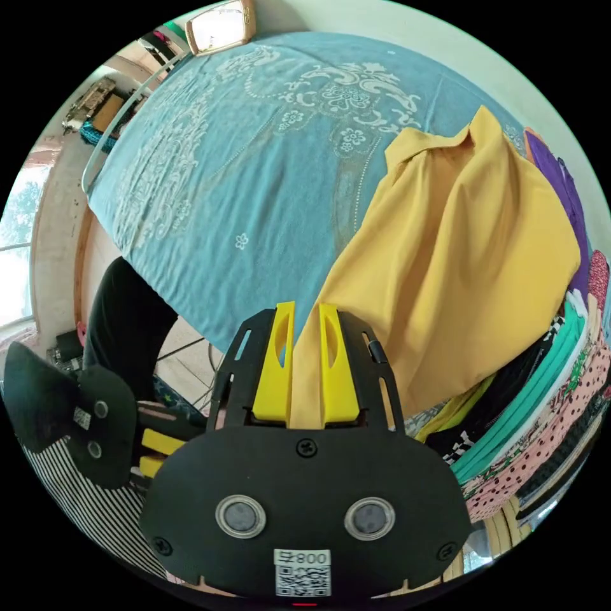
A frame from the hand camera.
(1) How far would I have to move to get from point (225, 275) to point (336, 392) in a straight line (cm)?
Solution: About 26 cm
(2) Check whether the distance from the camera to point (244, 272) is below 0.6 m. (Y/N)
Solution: Y
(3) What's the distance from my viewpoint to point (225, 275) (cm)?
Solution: About 27 cm
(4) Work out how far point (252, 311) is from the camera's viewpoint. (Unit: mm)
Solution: About 267 mm
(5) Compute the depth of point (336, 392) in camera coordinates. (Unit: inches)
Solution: About 3 in
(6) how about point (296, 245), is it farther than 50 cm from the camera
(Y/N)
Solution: N
